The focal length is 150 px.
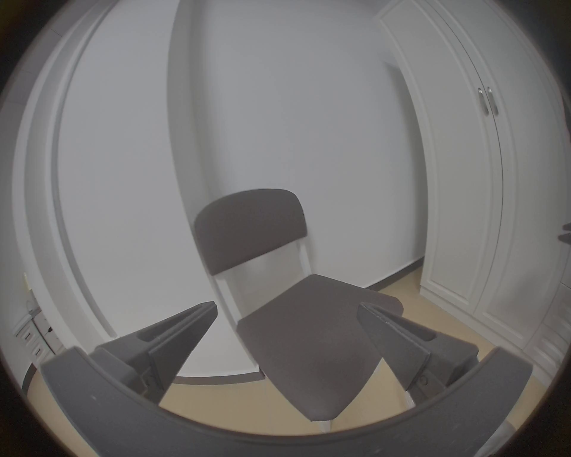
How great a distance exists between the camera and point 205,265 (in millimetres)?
408

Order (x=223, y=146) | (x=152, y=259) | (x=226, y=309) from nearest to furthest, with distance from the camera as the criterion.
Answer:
(x=152, y=259) → (x=226, y=309) → (x=223, y=146)

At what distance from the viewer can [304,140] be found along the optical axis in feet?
2.126

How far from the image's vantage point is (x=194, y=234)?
385 mm

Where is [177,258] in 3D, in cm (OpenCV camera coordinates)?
(-30.2, 8.2, 37.5)

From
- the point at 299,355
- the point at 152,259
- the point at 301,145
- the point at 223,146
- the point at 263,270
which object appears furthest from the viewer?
the point at 263,270

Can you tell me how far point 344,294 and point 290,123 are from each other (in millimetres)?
730

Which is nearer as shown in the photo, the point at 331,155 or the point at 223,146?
the point at 223,146

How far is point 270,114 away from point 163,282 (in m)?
0.771

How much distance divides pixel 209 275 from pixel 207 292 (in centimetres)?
5.4

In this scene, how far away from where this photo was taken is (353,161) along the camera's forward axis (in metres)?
0.714

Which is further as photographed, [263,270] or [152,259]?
[263,270]

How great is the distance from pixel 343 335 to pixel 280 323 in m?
0.174

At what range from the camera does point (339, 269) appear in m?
0.832

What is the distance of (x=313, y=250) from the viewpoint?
773 millimetres

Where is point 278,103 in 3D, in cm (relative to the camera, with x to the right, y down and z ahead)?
(-3.2, -57.9, 58.2)

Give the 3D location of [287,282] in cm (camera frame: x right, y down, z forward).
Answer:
(1.2, 27.4, 77.0)

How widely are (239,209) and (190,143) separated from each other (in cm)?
34.9

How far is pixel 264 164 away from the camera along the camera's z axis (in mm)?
639

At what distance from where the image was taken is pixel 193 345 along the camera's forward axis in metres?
0.063

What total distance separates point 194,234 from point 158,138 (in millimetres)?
284

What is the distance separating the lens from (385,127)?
2.319 ft

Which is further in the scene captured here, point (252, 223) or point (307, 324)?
point (252, 223)
